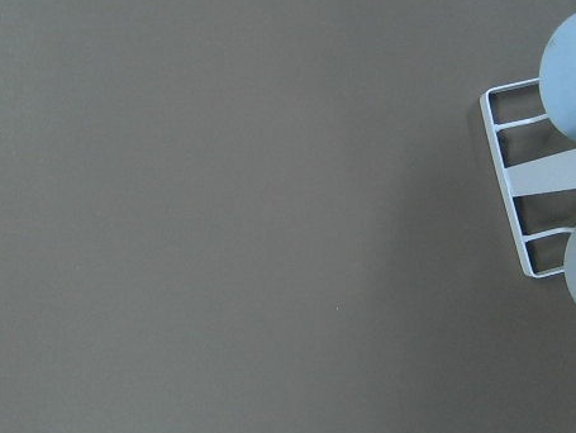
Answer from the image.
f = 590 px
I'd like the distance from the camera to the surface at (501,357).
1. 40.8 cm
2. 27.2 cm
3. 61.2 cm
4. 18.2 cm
1.
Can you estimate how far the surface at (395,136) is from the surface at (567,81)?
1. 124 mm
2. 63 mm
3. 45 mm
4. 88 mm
1.
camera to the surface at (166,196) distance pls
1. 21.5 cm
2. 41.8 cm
2.
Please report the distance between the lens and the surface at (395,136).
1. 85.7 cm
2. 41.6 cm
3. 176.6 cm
2.
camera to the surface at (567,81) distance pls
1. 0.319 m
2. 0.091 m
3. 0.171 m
1.
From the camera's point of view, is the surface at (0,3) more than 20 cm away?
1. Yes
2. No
1.
